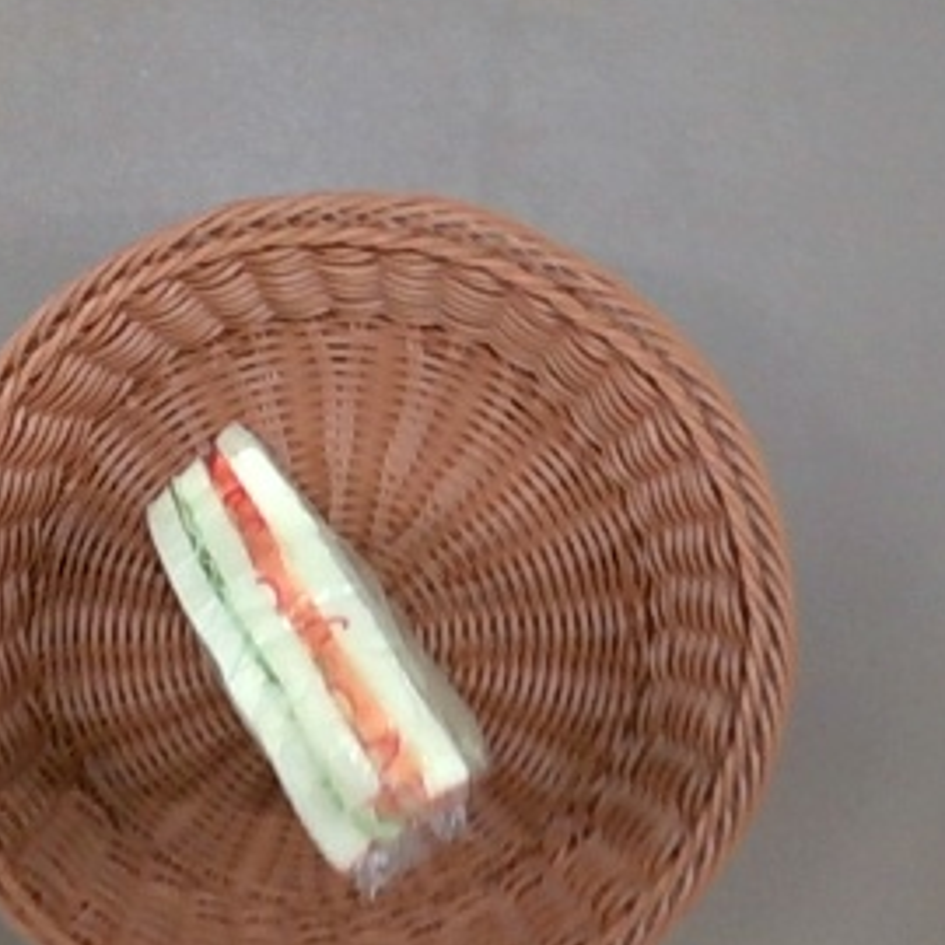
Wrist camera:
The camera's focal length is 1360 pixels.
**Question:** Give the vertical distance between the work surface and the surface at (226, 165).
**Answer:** approx. 0.0 cm

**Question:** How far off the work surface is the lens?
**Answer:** approx. 48.5 cm

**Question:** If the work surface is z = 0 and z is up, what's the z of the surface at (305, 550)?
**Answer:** approx. 7.7 cm

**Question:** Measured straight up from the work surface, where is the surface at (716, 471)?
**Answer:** approx. 6.1 cm

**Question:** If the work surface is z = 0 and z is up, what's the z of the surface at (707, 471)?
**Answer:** approx. 5.4 cm

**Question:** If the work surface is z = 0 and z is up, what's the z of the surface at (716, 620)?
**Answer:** approx. 4.5 cm

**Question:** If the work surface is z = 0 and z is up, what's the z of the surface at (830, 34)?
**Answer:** approx. 0.0 cm

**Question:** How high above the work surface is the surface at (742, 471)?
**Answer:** approx. 5.9 cm

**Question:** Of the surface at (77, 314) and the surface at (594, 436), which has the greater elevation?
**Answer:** the surface at (77, 314)

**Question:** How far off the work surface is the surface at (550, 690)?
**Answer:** approx. 1.7 cm

